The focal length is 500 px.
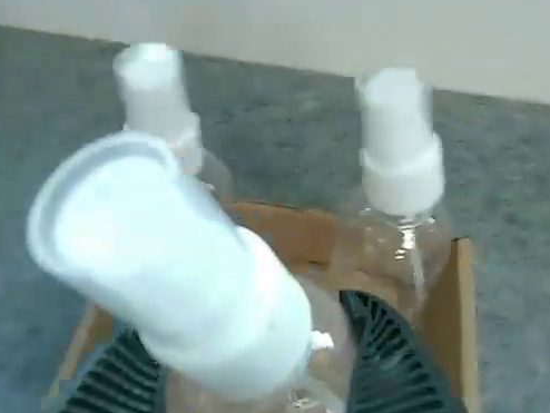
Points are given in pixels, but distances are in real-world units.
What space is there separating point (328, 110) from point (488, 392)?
0.183 meters

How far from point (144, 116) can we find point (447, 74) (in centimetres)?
24.0

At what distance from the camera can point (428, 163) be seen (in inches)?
5.47

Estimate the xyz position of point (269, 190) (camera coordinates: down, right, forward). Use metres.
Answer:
(-0.009, -0.003, 0.285)

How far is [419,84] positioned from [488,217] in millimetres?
162

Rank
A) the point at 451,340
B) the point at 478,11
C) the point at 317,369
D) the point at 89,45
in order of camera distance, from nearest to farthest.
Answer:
the point at 317,369 < the point at 451,340 < the point at 478,11 < the point at 89,45

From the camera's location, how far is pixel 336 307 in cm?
11.3

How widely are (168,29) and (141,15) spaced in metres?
0.020

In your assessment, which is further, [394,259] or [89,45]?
[89,45]

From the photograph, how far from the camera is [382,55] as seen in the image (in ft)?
1.062

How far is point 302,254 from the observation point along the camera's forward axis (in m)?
0.253

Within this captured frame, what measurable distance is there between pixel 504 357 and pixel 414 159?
0.140 meters

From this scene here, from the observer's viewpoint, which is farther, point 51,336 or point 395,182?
point 51,336

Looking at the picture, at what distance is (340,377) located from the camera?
0.346 ft

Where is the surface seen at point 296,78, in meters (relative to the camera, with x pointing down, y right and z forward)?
(-0.087, 0.015, 0.338)

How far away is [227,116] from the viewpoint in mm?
319

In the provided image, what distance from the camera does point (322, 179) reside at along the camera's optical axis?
0.944 ft

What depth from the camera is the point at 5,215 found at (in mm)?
283

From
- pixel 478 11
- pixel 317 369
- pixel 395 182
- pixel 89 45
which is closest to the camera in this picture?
pixel 317 369

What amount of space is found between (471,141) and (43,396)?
263mm

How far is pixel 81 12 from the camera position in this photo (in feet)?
1.159

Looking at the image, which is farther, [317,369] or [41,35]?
[41,35]

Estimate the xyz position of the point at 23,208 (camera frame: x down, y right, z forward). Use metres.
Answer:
(0.001, -0.140, 0.284)
